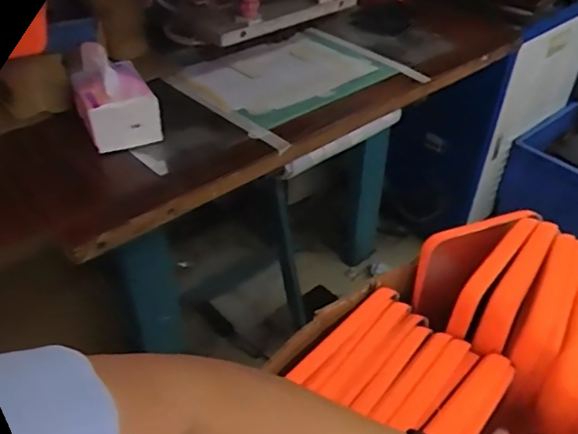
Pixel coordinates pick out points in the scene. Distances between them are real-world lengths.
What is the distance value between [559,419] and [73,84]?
733mm

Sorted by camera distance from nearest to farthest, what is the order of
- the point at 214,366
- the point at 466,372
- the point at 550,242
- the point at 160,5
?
1. the point at 214,366
2. the point at 466,372
3. the point at 550,242
4. the point at 160,5

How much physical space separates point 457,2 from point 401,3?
4.55 inches

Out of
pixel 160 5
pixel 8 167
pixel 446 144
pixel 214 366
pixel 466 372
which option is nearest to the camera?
pixel 214 366

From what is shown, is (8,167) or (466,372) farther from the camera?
(8,167)

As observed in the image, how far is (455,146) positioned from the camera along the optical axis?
1419mm

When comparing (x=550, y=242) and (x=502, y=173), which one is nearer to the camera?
(x=550, y=242)

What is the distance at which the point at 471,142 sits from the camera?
1406 millimetres

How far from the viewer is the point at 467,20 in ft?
3.61

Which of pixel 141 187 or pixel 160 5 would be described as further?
pixel 160 5

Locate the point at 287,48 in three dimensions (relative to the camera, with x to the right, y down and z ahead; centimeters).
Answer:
(-0.3, -29.4, 96.8)

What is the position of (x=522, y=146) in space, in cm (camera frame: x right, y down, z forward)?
(62.1, -18.7, 147.5)

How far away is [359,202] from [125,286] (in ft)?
2.19

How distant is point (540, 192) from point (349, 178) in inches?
19.49

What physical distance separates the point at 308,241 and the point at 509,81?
69.9 cm

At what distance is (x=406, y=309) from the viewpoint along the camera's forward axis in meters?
0.61

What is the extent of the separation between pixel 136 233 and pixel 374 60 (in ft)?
1.77

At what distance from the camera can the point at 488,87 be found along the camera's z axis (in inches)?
50.55

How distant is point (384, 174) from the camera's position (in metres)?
1.48

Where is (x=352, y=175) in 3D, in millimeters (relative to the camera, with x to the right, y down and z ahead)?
(169, -109, 1469)

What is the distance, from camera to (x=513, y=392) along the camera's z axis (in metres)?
0.57

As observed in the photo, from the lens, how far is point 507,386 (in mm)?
541

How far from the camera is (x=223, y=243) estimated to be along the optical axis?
5.177 ft
